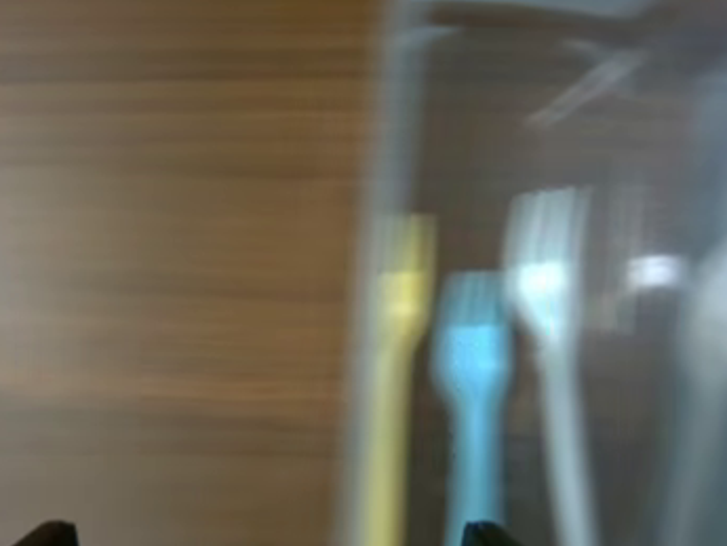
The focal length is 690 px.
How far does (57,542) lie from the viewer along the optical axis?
0.262 feet

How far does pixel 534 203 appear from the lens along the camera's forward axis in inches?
12.16

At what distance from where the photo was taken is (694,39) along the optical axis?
325 mm

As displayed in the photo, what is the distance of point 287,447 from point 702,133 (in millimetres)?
227

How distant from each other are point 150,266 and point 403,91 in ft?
0.44

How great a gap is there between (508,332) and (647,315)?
0.06 metres

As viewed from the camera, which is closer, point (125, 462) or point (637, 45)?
point (125, 462)

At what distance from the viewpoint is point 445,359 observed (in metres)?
0.30

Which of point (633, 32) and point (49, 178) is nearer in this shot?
point (49, 178)

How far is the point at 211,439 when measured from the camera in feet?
0.93

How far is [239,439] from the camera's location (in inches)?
11.20

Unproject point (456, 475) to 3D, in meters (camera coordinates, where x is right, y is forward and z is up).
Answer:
(0.039, 0.295, -0.087)

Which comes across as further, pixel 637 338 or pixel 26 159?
pixel 637 338

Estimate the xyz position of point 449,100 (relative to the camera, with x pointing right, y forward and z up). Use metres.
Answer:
(0.036, 0.308, 0.074)

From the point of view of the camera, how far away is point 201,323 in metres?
0.29

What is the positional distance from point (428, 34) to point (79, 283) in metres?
0.19

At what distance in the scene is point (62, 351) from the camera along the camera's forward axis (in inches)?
10.91

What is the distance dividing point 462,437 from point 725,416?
11.5 cm

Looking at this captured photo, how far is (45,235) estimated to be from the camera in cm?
28.0

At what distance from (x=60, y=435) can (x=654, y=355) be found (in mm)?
258

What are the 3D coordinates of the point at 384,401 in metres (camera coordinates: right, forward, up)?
(0.008, 0.294, -0.055)
